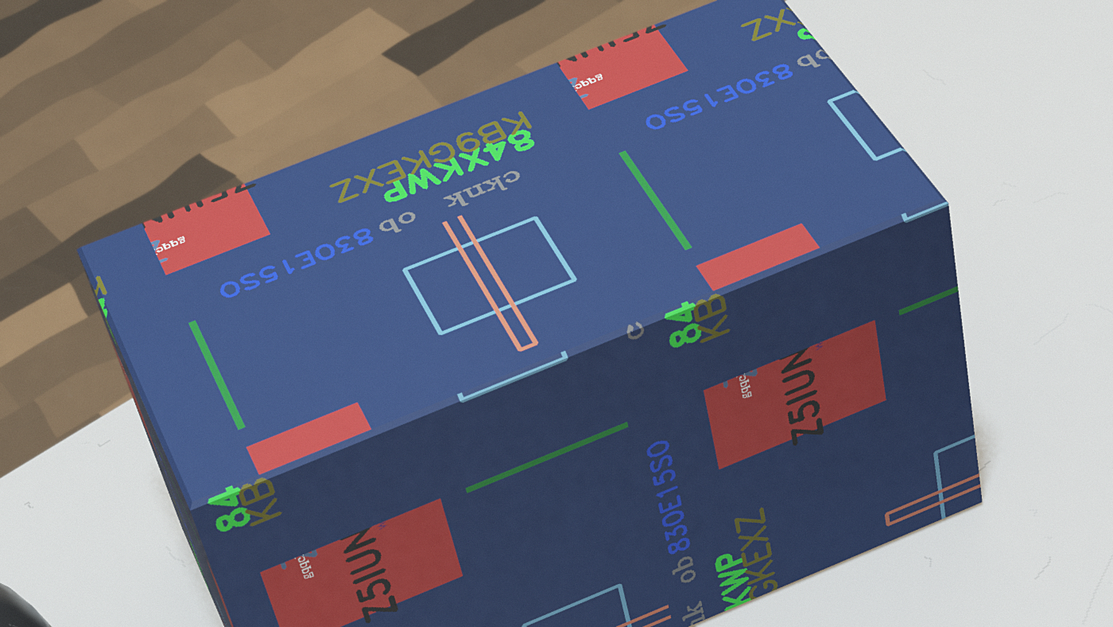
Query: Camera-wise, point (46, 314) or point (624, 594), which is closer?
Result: point (624, 594)
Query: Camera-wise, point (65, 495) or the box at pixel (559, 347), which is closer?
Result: box at pixel (559, 347)
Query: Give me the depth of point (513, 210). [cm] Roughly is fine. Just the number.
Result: 49
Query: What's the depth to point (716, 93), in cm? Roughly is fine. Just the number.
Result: 51
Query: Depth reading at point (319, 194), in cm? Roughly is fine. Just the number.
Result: 51
